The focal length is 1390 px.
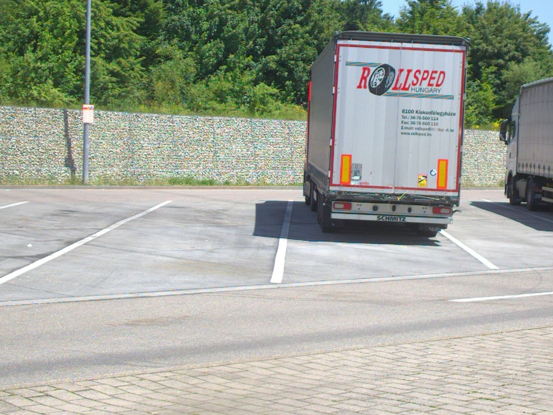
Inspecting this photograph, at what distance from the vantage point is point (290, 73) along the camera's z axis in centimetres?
5984

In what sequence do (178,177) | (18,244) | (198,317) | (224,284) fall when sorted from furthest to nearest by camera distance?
(178,177) > (18,244) > (224,284) > (198,317)

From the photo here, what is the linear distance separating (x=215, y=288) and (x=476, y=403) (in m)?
10.0

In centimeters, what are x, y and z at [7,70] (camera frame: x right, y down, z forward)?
(-946, -478, 4911)

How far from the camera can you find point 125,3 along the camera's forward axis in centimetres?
5291

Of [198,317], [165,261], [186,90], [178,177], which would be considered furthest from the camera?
[186,90]

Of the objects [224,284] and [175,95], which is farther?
[175,95]

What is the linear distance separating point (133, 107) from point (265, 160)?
19.3ft

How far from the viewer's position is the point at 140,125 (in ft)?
166

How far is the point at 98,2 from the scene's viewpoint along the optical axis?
5282 centimetres

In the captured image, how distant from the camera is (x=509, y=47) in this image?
70.0 metres

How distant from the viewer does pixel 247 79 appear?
57353mm

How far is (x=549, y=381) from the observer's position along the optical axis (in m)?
9.35

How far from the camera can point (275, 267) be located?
21.2 meters

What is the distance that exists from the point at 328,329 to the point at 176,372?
11.0 ft

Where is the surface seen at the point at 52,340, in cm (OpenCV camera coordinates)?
(-197, 117, 1234)

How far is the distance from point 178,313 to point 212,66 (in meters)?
42.5

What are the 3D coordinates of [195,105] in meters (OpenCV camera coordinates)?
(-3.24, -4.07, 55.83)

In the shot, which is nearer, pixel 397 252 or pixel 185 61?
pixel 397 252

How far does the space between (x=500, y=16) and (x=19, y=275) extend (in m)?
56.8

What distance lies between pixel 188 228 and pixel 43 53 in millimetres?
23448

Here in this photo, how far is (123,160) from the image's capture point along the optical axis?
163 feet

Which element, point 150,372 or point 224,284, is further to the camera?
point 224,284
